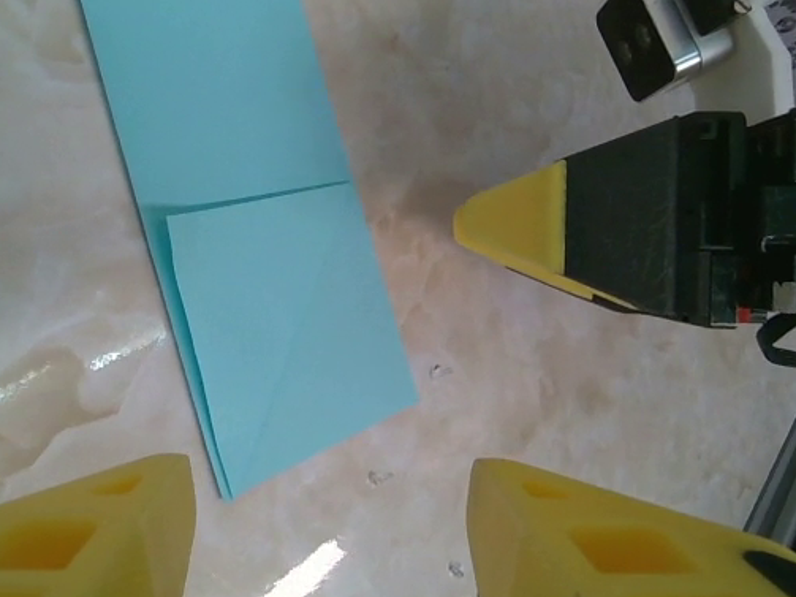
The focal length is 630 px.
Q: Along the approach axis only, how far from the fingertips to the paper at column 201, row 38 in meters? Tell me briefly.
A: 0.171 m along the approach axis.
Q: Is the closest approach of the TCP's axis to the paper at column 201, row 38 within 0.04 m? Return a boolean.
A: False
